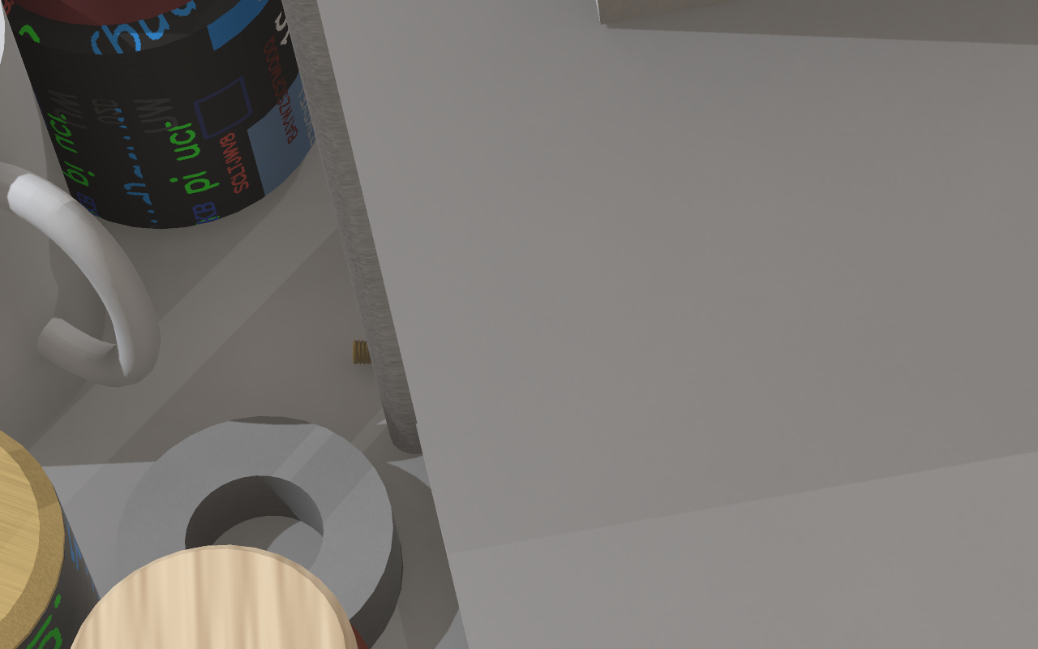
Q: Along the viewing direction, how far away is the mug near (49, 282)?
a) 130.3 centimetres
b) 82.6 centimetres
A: b
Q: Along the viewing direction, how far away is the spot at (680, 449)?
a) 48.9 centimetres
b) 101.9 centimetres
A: a
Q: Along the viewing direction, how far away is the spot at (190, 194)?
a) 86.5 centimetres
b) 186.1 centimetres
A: a
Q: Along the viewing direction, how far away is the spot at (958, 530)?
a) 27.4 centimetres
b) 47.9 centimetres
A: b
